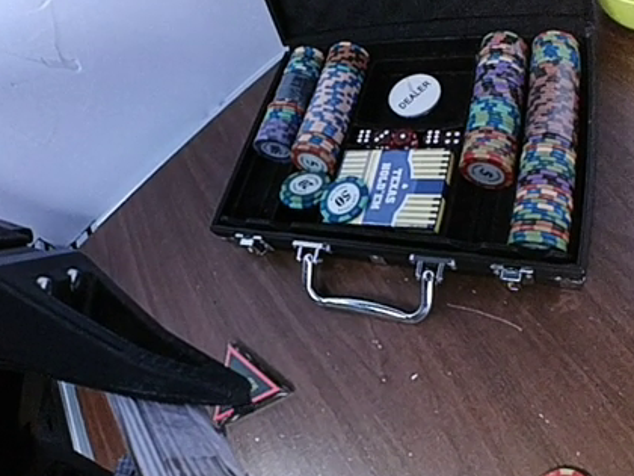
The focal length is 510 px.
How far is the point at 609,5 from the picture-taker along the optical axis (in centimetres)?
33.9

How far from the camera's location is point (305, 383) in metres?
0.363

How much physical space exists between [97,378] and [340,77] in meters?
0.365

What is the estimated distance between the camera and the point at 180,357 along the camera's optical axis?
0.139 m

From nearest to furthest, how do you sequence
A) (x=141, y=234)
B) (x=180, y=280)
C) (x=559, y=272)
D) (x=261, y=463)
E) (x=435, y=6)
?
(x=559, y=272), (x=261, y=463), (x=435, y=6), (x=180, y=280), (x=141, y=234)

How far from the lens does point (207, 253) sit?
1.522ft

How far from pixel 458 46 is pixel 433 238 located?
0.179 m

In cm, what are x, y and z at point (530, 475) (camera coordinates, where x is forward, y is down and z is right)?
(26.7, 14.1, 13.0)

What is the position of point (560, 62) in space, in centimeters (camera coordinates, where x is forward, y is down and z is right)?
(33.1, -12.7, 17.9)

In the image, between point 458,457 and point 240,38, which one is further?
point 240,38

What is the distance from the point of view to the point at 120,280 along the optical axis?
505mm

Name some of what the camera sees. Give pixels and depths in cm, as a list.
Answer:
- box (400, 188): 36.7 cm
- white disc (411, 95): 42.6 cm
- case (403, 251): 33.9 cm

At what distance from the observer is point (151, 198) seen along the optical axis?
1.772 feet

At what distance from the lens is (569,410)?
0.900 feet

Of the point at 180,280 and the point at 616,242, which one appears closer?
the point at 616,242

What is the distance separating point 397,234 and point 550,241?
104mm

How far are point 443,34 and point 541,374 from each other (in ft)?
0.926

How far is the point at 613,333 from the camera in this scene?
0.924ft
